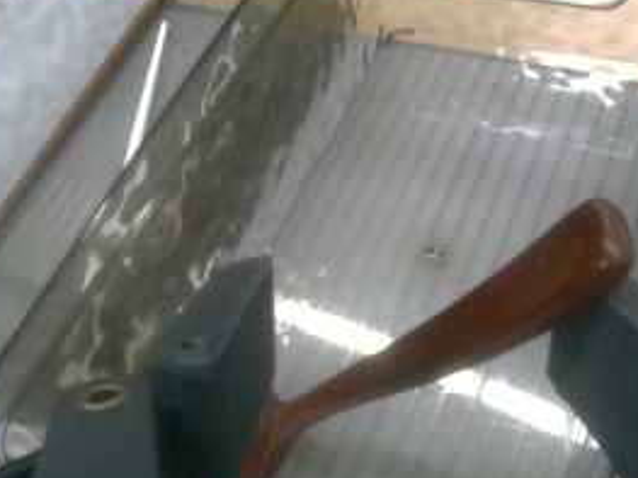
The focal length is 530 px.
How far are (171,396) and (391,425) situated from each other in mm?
142

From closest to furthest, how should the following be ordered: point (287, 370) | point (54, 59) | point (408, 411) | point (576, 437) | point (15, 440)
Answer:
point (15, 440) → point (576, 437) → point (408, 411) → point (287, 370) → point (54, 59)

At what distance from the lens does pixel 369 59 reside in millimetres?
288

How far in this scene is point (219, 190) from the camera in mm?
214

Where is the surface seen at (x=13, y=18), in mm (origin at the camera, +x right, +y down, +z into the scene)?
(-159, -116, 295)

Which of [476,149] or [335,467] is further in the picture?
[476,149]

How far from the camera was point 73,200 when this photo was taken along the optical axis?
29.9 centimetres

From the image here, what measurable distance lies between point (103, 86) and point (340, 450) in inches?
10.42

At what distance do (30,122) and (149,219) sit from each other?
0.587 feet

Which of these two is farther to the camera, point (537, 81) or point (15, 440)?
point (537, 81)

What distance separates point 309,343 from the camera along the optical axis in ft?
0.723

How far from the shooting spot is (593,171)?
224 millimetres

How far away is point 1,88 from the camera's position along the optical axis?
0.979ft

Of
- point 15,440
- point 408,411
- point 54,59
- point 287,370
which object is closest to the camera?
point 15,440

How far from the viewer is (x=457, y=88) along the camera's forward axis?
0.265m

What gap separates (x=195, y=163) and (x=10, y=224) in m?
0.160

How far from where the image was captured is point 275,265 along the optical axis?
0.243 m

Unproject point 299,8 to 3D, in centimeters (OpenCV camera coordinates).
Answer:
(-0.8, -9.8, 23.0)

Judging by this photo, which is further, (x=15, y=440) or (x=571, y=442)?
(x=571, y=442)

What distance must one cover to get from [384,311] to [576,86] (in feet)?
0.477

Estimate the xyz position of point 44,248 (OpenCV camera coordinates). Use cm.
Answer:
(-14.2, 0.5, 28.7)

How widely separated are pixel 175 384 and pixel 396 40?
26.3 centimetres

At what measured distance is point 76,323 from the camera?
16.9 cm
